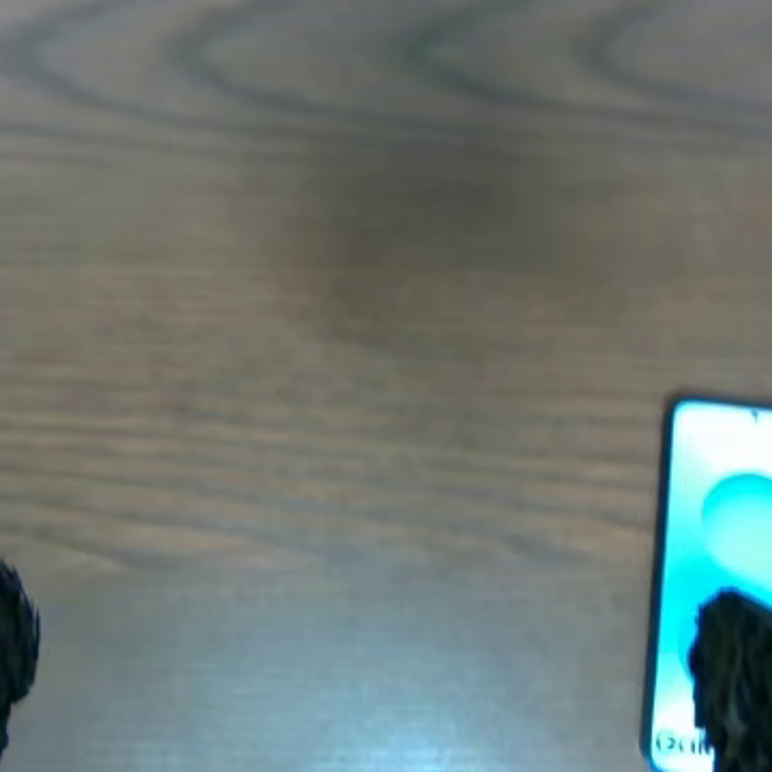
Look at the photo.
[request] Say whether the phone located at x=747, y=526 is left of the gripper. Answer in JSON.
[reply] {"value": false}
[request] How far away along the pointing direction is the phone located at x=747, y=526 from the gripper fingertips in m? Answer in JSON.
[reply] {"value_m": 0.171}
